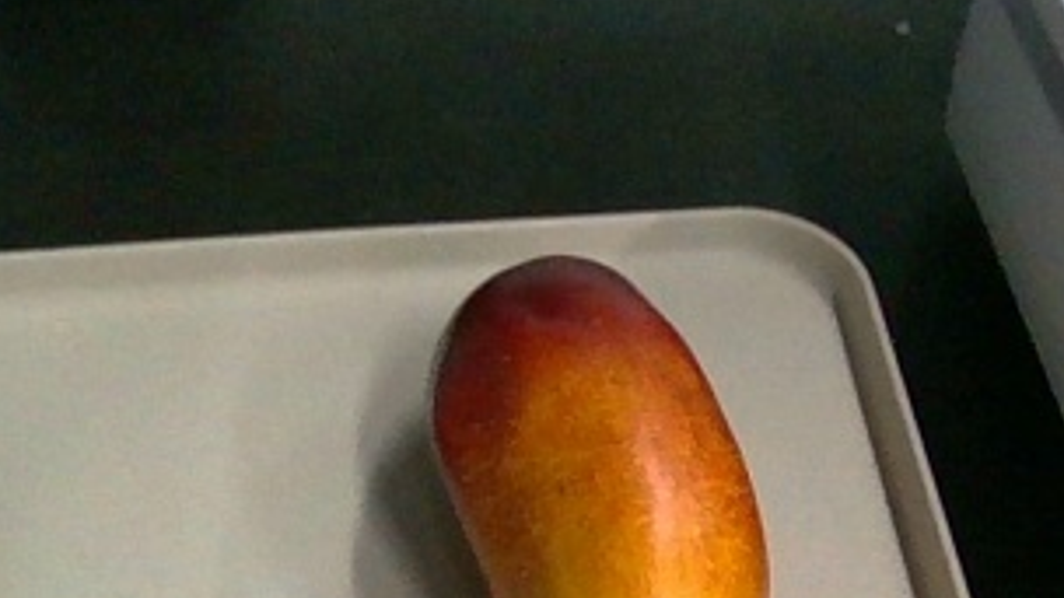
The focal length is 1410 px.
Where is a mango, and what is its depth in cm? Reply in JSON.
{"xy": [593, 459], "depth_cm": 26.6}
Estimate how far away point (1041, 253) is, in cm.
32.7
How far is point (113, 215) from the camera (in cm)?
40.6
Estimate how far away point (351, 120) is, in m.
0.435
